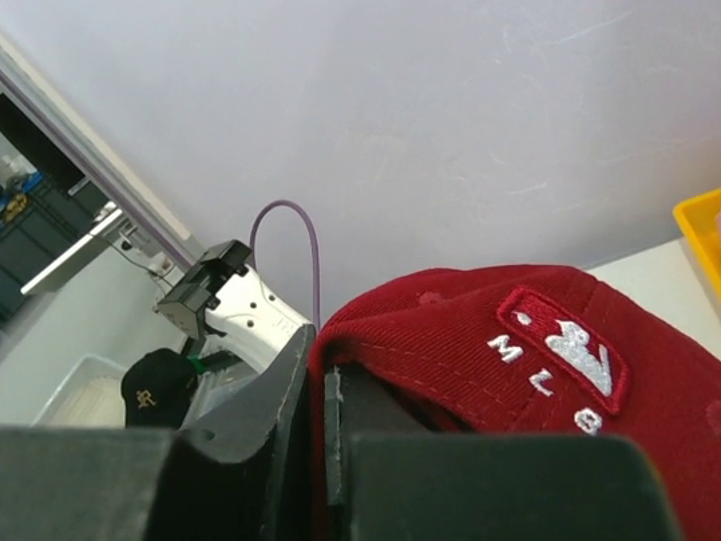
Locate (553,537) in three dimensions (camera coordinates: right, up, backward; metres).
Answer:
(0.011, -0.015, -0.029)

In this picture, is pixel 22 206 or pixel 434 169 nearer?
pixel 434 169

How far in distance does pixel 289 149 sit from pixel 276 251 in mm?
208

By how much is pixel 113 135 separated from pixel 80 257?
0.332 m

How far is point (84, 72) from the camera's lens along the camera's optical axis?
0.785 m

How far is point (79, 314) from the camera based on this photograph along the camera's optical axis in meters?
2.579

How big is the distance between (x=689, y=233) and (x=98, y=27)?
33.91 inches

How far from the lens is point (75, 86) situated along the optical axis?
80.0 centimetres

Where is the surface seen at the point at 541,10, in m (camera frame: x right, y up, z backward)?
(0.224, 0.323, -0.655)

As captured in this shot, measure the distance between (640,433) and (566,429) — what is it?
0.059 ft

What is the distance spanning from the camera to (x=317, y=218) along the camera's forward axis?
89.6 centimetres

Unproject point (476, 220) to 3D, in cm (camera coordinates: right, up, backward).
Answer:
(18.8, 8.1, -85.7)

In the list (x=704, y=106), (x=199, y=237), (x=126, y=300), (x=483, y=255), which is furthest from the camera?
(x=126, y=300)

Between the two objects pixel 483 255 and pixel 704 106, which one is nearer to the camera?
pixel 704 106

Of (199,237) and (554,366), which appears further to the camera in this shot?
(199,237)

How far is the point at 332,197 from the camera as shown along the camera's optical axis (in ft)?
2.837

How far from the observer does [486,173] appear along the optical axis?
2.635 feet

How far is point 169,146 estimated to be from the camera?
84.5cm

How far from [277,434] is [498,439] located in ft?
0.154

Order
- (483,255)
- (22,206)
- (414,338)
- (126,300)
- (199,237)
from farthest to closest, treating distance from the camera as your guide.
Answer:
(126,300)
(22,206)
(199,237)
(483,255)
(414,338)

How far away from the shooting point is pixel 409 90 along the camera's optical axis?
739 mm

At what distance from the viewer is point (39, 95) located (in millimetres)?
793

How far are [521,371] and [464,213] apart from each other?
0.766 metres
